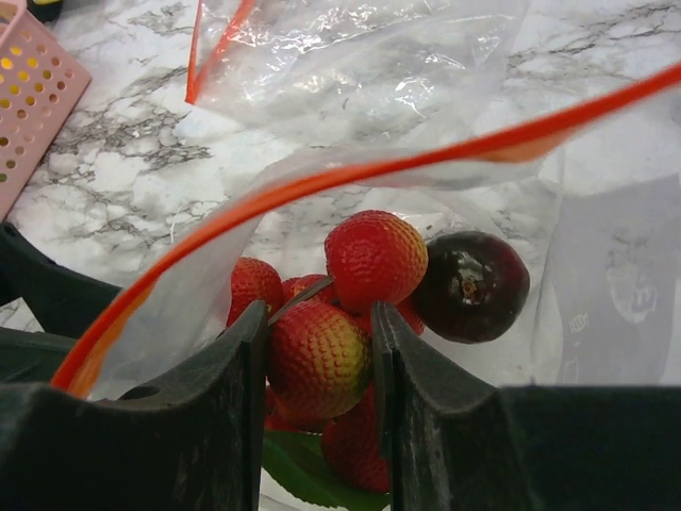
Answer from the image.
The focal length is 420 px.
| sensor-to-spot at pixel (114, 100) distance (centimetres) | 41.2 |
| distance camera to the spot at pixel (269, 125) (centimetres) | 35.4 |
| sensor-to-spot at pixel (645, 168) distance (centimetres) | 26.8 |
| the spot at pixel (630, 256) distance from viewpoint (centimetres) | 25.5 |
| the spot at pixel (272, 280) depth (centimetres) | 20.7 |
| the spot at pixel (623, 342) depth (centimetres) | 24.2 |
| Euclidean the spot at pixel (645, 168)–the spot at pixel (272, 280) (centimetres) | 24.8 |
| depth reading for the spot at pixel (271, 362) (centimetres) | 10.7 |
